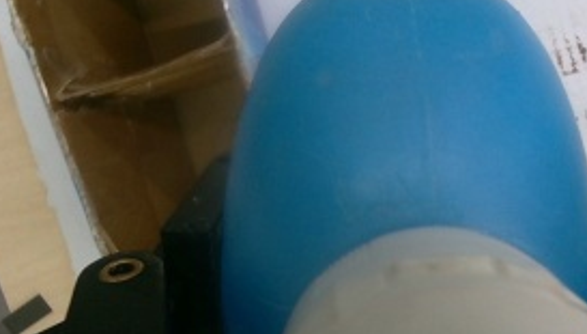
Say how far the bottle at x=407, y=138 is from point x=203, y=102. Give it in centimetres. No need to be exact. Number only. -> 35
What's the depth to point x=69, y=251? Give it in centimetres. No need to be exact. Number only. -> 45
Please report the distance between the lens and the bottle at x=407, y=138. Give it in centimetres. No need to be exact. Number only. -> 7
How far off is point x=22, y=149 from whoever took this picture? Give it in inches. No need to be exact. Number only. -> 17
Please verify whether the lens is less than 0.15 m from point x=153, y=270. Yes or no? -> yes
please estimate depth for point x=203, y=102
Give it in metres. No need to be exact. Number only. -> 0.41
